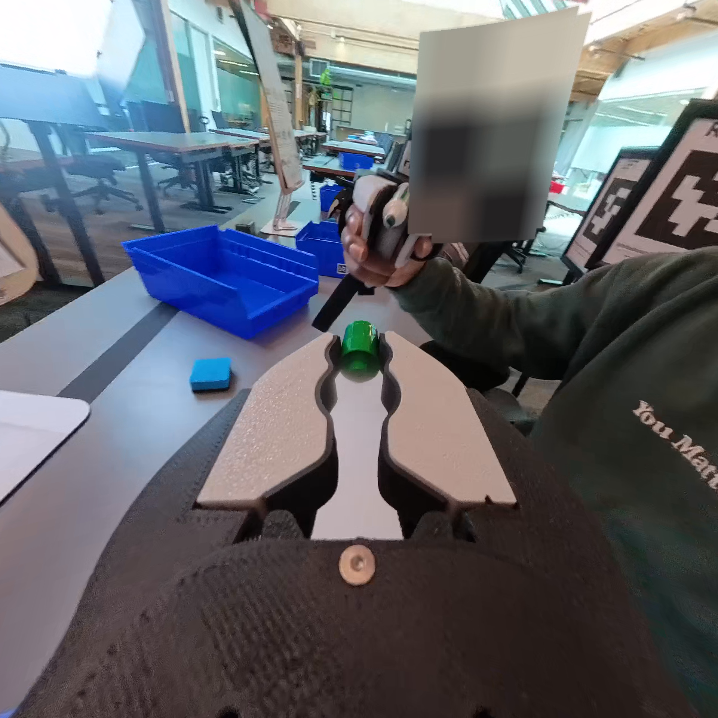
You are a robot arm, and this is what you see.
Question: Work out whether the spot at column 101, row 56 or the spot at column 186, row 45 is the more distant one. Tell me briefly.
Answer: The spot at column 186, row 45 is further away.

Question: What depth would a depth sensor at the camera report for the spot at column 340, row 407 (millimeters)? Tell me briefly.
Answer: About 429mm.

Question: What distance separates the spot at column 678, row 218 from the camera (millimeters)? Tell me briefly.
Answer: I'd estimate 592mm.

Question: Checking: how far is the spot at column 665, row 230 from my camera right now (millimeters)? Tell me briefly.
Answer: It's about 610mm away.

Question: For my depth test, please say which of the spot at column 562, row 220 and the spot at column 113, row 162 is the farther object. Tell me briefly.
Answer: That's the spot at column 562, row 220.

